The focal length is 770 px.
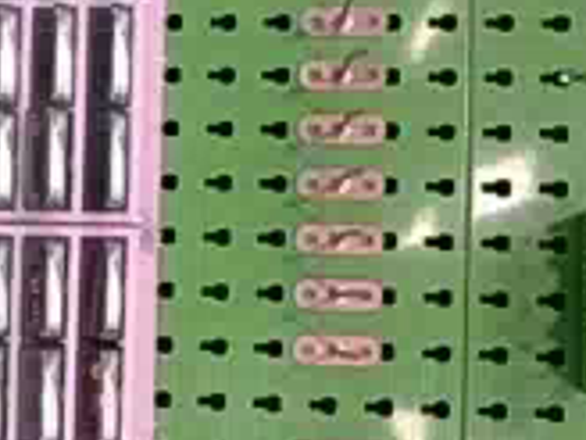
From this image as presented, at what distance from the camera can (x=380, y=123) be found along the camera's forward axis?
28.74 inches

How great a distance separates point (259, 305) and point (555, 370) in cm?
26.8

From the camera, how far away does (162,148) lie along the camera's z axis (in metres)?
0.713

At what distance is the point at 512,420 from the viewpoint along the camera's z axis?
27.88 inches

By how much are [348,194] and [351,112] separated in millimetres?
75

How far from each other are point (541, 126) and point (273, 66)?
24.6 cm

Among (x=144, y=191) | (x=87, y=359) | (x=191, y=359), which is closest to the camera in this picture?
(x=87, y=359)

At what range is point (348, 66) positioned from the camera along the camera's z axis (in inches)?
28.93

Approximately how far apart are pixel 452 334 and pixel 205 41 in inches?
13.74

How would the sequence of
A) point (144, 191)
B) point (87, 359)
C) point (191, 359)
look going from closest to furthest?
point (87, 359)
point (144, 191)
point (191, 359)

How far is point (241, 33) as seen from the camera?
731mm

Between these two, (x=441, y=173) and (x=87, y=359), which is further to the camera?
(x=441, y=173)

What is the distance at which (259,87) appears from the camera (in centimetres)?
72.7

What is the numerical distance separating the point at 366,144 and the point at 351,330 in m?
0.169

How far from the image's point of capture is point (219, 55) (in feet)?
2.389

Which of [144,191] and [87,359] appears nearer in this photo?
[87,359]

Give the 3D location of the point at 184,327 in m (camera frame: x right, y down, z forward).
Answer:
(-0.101, 0.098, 0.697)

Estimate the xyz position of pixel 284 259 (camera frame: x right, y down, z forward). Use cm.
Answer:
(-1.0, 3.6, 71.1)

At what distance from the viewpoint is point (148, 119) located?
2.012 ft

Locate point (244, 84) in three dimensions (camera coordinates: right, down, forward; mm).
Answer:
(-47, -124, 727)

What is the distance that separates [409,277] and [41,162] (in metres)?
0.343

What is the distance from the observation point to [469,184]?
730 millimetres

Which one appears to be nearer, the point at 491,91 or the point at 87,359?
the point at 87,359
